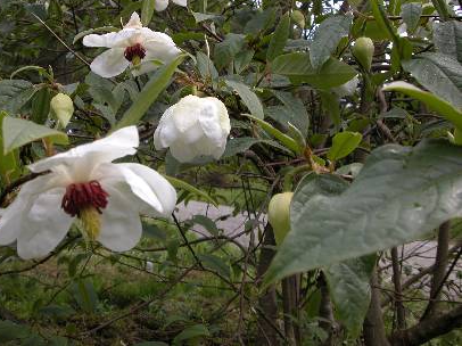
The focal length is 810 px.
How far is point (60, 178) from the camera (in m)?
0.464
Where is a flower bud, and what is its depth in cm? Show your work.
Position in the image: (194, 129)
Endpoints: (154, 141), (228, 117)
Span in pixels = √((228 − 154)² + (141 − 117)²) = 78 px
Physical span ≈ 5.2 cm
Distance = focal length × physical span / span in pixels = 810 × 5.2 / 78 = 54.0 cm
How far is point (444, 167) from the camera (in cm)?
38.6
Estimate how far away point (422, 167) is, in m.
0.385
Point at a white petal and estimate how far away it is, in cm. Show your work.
Position in the image: (92, 154)
Endpoints: (35, 172), (138, 138)
Span in pixels = √((138 − 35)² + (172 − 138)²) = 108 px
Physical span ≈ 5.7 cm
Distance = focal length × physical span / span in pixels = 810 × 5.7 / 108 = 42.8 cm
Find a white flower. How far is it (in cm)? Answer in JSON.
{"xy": [84, 197], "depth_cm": 46.8}
